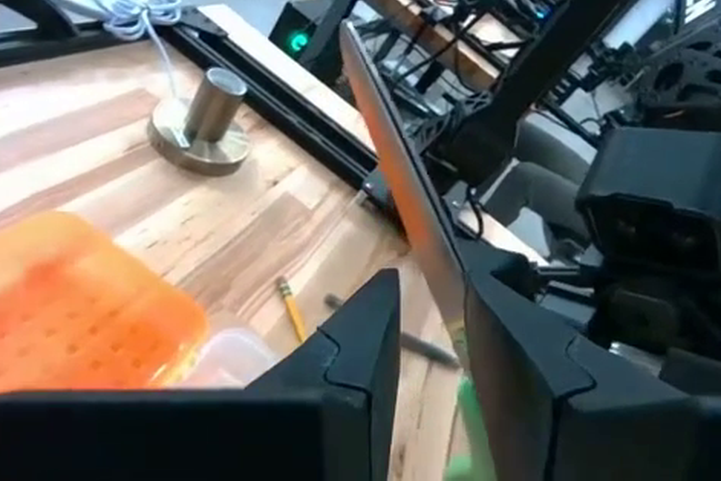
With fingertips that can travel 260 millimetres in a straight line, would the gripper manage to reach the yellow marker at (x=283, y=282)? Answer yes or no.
no
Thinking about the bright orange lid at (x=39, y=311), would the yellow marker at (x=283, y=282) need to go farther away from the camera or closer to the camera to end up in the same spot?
closer
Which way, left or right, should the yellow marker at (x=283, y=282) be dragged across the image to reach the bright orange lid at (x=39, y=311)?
left
